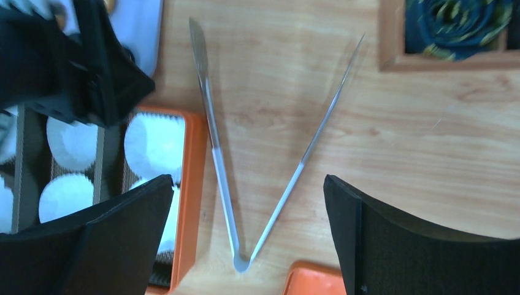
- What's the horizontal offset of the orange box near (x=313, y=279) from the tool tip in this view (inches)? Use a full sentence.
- The arm's lateral step to align the jaws with the orange box near (x=313, y=279) is 2.8 inches to the right.
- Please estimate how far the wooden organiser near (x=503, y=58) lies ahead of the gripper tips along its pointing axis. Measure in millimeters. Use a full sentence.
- Along the tool axis, the wooden organiser near (x=503, y=58) sits beyond the tool tip by 132 millimeters.
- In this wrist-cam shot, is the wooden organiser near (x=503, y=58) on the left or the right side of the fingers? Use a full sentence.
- With respect to the fingers, the wooden organiser near (x=503, y=58) is located on the right.
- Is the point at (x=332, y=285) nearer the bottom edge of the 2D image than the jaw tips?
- Yes.
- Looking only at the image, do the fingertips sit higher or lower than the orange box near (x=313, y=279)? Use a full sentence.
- In the image, the fingertips appear higher than the orange box near (x=313, y=279).
